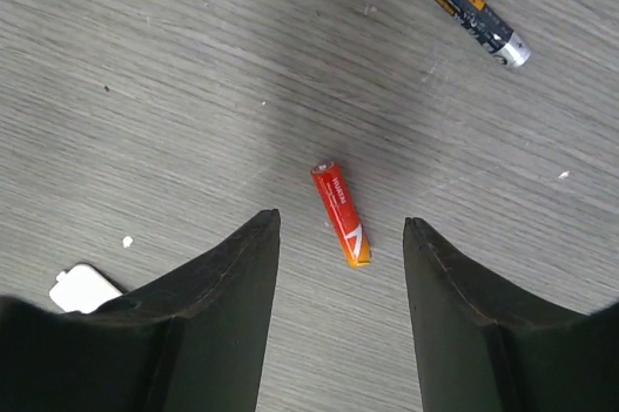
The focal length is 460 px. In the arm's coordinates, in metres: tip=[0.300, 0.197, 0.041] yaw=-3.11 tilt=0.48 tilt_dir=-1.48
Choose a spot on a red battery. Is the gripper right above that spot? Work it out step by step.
Red battery: at (327, 174)
Spot straight below the gripper: (341, 199)
Offset right in the picture ≈ -0.006 m
Offset up in the picture ≈ 0.009 m
Picture right, in the arm's axes = (cos(yaw), sin(yaw)) = (cos(-3.11), sin(-3.11)) = (-1.000, -0.032)
Picture up, in the arm's axes = (-sin(yaw), cos(yaw)) = (0.032, -1.000)
Move = offset right × picture right + offset up × picture up = -0.006 × (-1.000, -0.032) + 0.009 × (0.032, -1.000) = (0.006, -0.009) m
Target = tip + move = (0.300, 0.197) + (0.006, -0.009) = (0.306, 0.188) m
Length of the move = √(0.006² + (-0.009)²) = 0.011 m
Lined up (within 0.02 m)? 0.011 < 0.02, so yes
